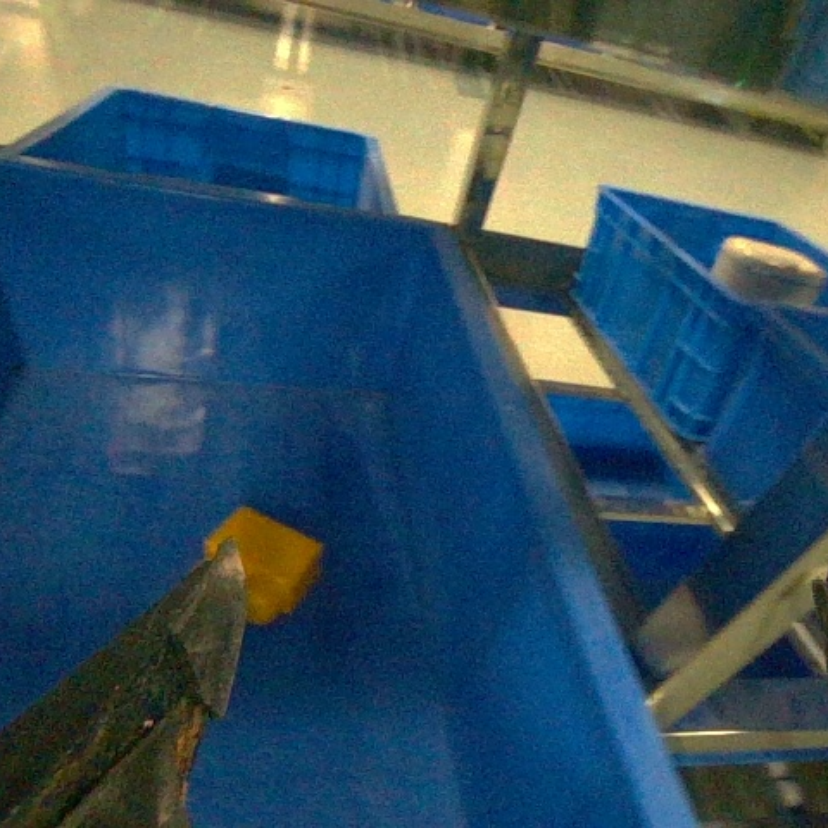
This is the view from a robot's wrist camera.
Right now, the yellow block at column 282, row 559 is 361 mm from the gripper tips.
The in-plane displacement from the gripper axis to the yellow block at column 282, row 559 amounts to 122 mm to the left and 222 mm down.
